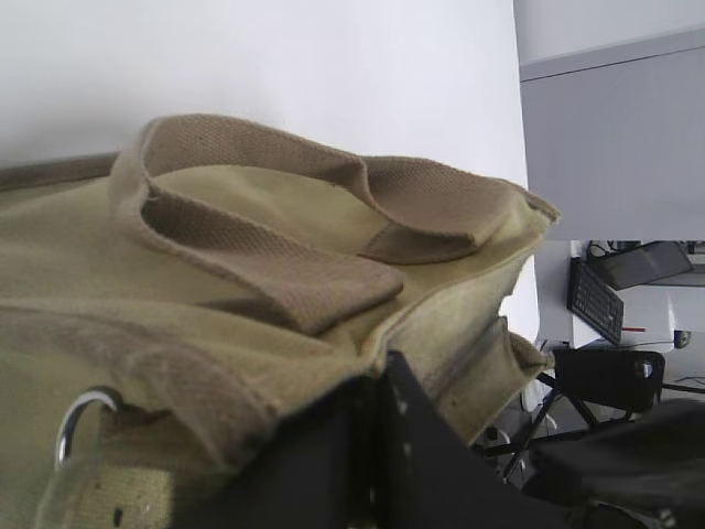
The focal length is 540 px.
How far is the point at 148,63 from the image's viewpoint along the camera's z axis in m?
0.287

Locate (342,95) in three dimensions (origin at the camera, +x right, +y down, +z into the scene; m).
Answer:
(-0.008, -0.114, 0.410)

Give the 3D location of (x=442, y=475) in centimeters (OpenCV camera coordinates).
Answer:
(1.2, 3.0, 7.2)

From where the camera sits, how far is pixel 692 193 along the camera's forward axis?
1094 millimetres

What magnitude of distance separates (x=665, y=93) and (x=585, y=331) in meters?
0.629

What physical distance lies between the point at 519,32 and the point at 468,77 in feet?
0.812

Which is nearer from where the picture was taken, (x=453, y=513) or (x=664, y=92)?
(x=453, y=513)

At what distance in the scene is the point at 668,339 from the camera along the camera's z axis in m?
1.483

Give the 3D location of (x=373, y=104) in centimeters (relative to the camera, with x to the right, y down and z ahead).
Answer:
(1.8, -11.6, 44.3)

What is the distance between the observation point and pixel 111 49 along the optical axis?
0.272m

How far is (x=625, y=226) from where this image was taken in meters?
1.188

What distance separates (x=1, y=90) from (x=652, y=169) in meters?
1.182

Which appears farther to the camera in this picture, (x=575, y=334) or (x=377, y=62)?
(x=575, y=334)

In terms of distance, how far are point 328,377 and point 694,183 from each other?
1.212m

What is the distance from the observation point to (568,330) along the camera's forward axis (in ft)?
4.595

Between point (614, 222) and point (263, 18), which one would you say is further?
point (614, 222)

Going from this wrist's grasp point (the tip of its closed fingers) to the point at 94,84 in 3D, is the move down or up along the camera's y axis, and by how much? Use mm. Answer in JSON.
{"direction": "up", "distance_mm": 114}

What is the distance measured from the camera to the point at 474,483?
0.232 feet

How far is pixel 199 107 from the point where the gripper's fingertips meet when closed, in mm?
241

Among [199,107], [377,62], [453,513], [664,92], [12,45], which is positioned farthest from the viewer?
[664,92]

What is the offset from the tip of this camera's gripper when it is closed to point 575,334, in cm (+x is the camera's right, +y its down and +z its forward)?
(56.4, 18.8, 126.6)

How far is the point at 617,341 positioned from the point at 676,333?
0.164 metres

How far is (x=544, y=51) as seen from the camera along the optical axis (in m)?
0.759

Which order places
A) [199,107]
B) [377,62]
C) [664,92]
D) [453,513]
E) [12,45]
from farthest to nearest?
[664,92] → [377,62] → [199,107] → [12,45] → [453,513]

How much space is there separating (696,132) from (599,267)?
0.483 meters

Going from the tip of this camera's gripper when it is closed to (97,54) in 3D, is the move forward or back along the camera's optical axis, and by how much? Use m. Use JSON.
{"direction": "forward", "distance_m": 0.147}

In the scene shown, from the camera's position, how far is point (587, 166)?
1.203m
